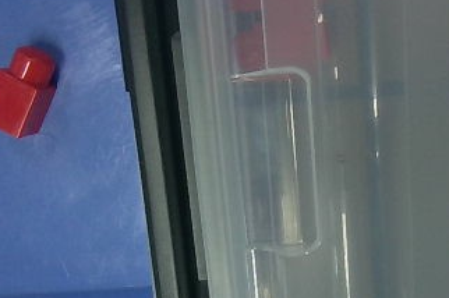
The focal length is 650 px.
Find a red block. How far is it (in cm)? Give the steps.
Position in the image: (21, 89)
Endpoints: (5, 131), (37, 49)
Size in the image = √((37 - 5)² + (131 - 49)²) = 88 px
Actual size ≈ 5.9 cm
Depth = focal length · actual size / size in the image = 650 · 5.9 / 88 = 43.6 cm
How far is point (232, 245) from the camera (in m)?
0.298
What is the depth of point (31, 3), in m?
0.441
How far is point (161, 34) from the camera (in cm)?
27.7
